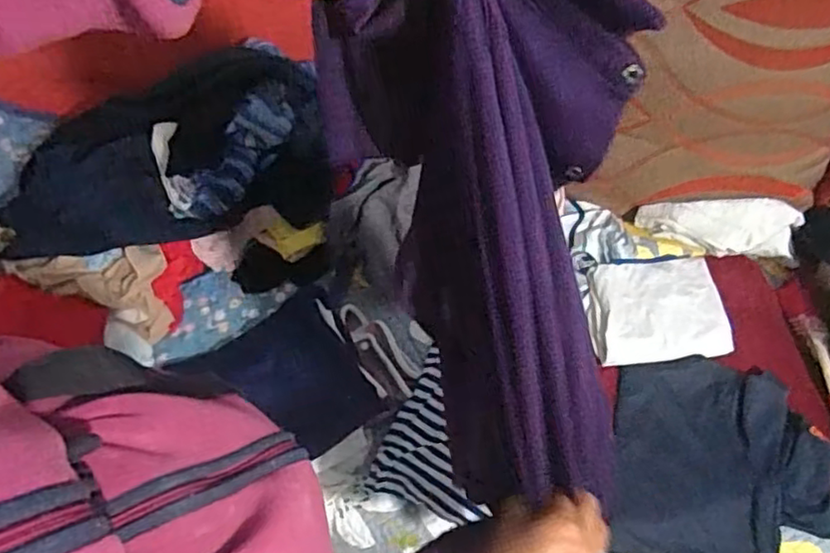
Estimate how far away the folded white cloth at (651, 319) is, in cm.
106.7
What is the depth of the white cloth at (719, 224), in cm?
114.4
